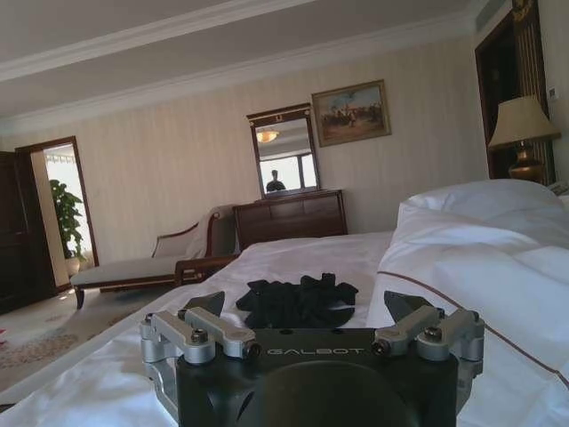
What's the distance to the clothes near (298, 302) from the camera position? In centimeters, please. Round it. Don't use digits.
eighty-two centimetres

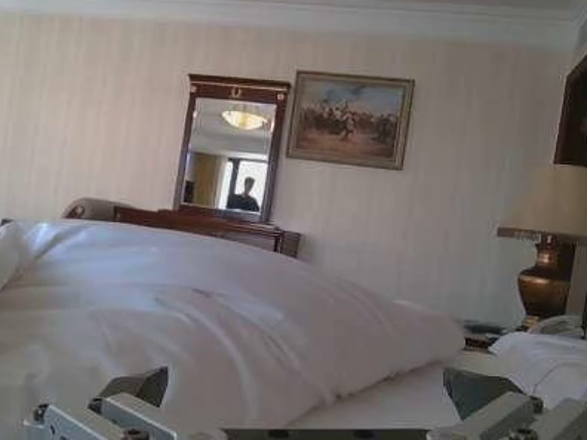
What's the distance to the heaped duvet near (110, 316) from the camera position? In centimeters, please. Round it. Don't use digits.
seventy-six centimetres

